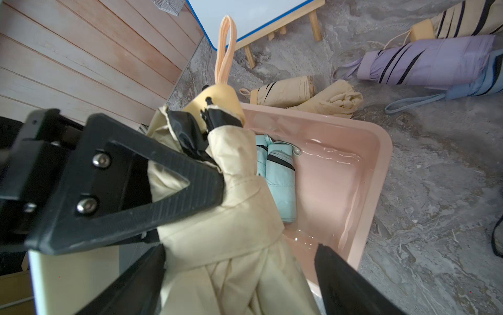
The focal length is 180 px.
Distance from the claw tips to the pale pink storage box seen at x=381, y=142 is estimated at 22.6 cm.
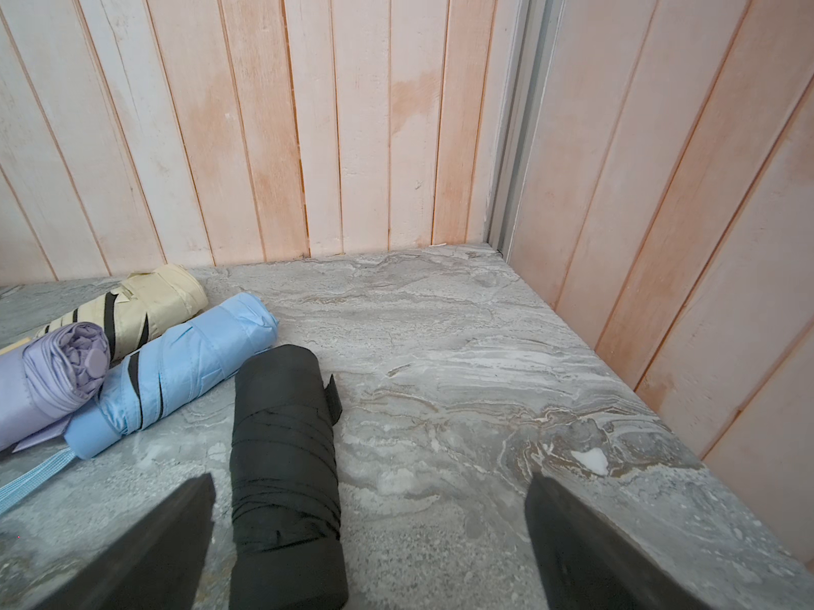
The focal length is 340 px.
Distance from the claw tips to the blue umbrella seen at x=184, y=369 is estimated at 21.3 cm.
